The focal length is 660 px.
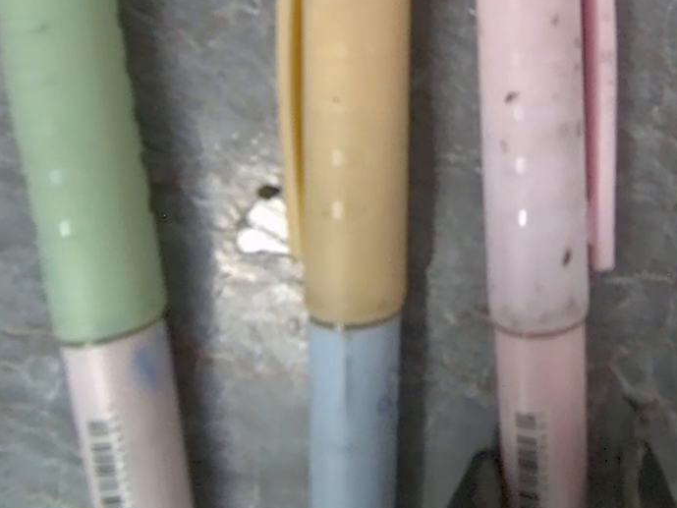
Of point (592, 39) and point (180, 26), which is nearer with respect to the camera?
point (592, 39)

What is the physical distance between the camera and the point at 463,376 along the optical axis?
3.98 inches

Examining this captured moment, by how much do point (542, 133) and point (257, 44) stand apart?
43 millimetres

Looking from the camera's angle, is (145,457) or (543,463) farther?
(145,457)

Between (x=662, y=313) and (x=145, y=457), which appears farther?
(x=145, y=457)

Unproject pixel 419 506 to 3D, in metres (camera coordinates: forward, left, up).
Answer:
(0.109, -0.013, -0.034)

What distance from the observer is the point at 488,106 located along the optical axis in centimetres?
7.8

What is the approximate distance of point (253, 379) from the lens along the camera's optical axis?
0.112 m

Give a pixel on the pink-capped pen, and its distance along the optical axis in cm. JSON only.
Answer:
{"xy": [539, 388], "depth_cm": 8.4}

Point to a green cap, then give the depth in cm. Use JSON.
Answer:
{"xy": [65, 91], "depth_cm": 9.6}

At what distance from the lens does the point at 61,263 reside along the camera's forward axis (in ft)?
0.335

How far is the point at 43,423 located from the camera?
126 millimetres

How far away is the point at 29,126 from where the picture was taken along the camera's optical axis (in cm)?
9.9

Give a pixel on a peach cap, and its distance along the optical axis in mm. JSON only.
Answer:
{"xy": [350, 72], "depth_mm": 83}

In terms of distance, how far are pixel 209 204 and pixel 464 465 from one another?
51mm

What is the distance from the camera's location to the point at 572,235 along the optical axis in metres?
0.080

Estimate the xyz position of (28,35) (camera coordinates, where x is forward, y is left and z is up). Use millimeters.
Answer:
(94, 36, 26)

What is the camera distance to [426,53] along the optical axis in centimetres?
9.0

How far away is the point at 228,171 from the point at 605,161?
0.054 metres
